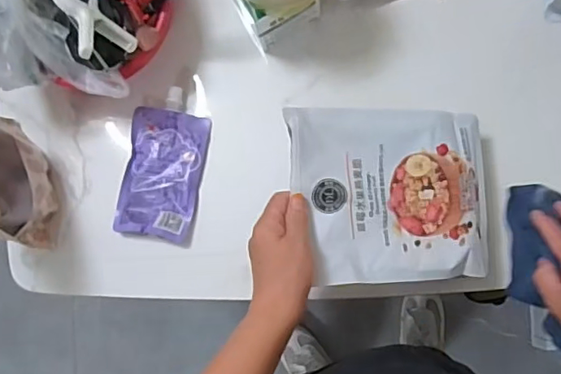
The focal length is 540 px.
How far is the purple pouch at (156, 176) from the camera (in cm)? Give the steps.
Opposite edges: (179, 88), (150, 238)
Real size: about 17.3 cm
Size in the image = sqrt((179 - 150)^2 + (238 - 88)^2) = 153 px
Distance = focal length * real size / size in the image = 540 * 17.3 / 153 = 61.1 cm
